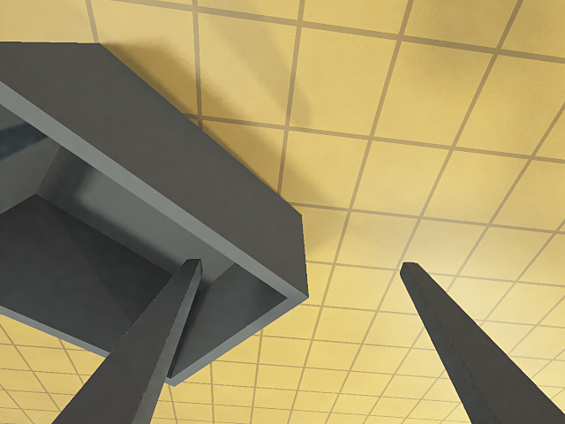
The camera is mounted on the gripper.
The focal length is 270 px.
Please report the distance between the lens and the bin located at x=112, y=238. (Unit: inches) Maybe 6.9 inches.
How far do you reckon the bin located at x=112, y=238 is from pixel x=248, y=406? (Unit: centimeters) Roughly 25.1 centimeters in a straight line.
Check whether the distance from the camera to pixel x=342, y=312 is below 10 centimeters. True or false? False.
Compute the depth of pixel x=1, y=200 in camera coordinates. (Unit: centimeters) The camera is 13.0 centimeters from pixel x=1, y=200.
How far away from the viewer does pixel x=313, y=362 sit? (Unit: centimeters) The camera is 25.5 centimeters from pixel x=313, y=362.
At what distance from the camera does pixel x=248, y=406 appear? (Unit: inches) Somewhere near 12.0 inches.
